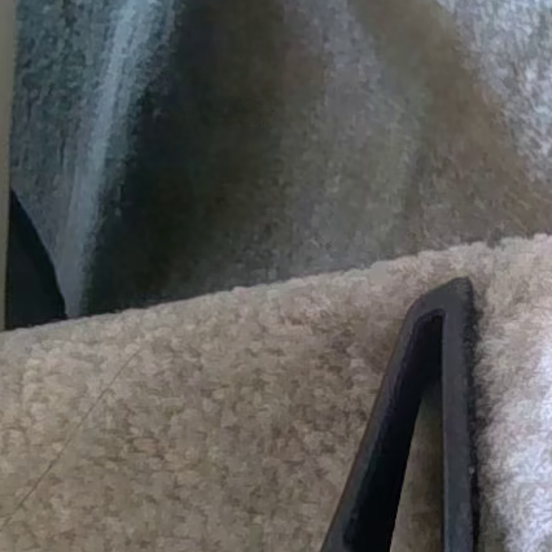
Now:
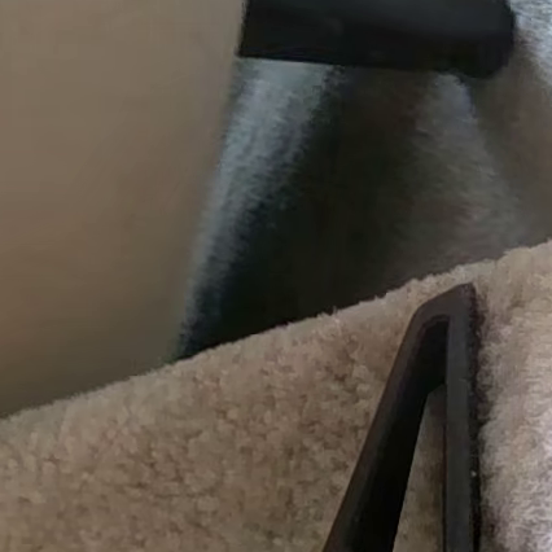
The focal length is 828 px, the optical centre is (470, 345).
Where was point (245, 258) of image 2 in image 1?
[134, 155]
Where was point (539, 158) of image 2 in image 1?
out of view
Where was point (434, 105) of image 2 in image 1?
out of view
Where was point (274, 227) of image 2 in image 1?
[157, 117]
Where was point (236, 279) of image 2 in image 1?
[128, 178]
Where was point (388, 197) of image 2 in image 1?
[259, 62]
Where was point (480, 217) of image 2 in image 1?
[342, 65]
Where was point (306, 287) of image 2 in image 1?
[193, 171]
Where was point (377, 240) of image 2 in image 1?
[254, 108]
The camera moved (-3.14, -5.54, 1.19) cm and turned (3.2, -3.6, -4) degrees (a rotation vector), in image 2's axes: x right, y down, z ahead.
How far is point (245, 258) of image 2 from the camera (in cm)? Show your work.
Same point in image 1: (134, 155)
Lens distortion: small
With the camera's turn undone = (134, 155) rotated by (-3.2, 3.6, 4) degrees = (209, 186)
Shift in y = 186 - 258 = -72 px
Pixels from centre = 186 - 345 = -159 px
Depth = (focal length * move down - pixels from centre * move ahead) / shift = (828 * (-5.54) - (-159) * 1.19) / (-72) = (-4587.12 - (-189.21)) / (-72) = -4397.91 / (-72) = 61.1 cm
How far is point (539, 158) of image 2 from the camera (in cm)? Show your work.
Same point in image 1: out of view, so can't triangulate
Estimated depth ~ 36.5 cm
